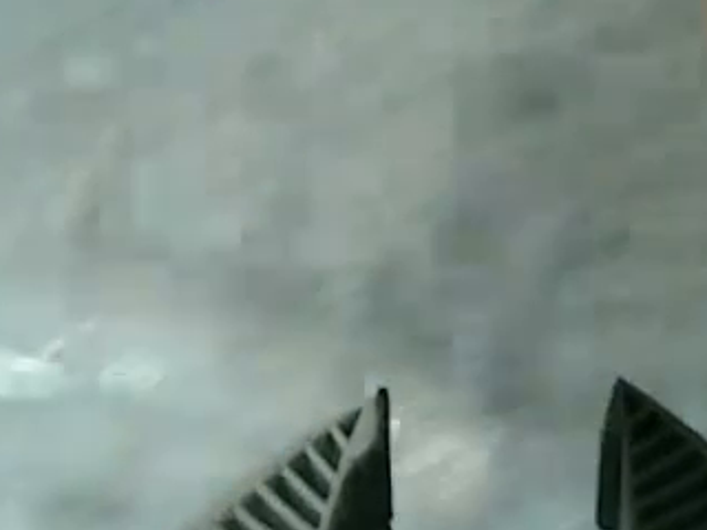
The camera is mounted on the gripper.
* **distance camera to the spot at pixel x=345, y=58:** 255 mm
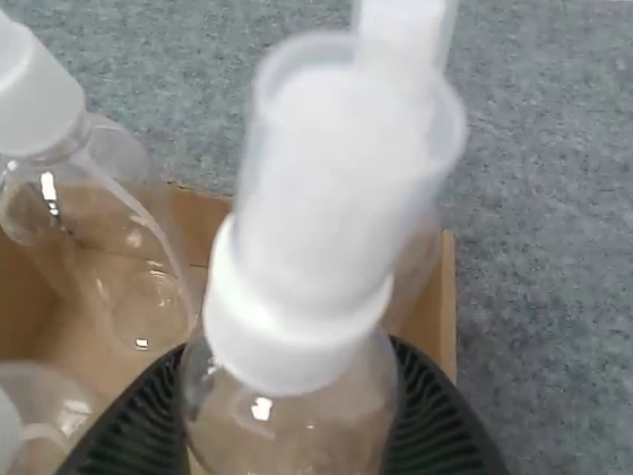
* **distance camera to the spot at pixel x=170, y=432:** 94 mm
